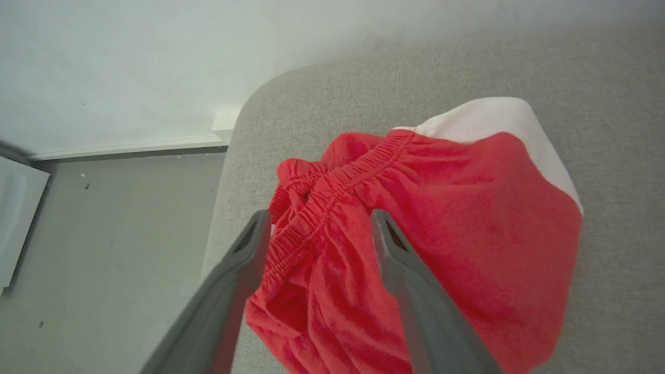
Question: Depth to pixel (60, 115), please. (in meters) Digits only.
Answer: 0.682

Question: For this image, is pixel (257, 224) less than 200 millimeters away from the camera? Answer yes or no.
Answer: yes

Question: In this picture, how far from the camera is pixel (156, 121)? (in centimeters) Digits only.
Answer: 66.1

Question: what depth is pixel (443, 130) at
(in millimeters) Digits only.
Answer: 151

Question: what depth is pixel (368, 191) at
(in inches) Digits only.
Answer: 5.7

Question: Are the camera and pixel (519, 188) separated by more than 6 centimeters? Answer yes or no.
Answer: yes

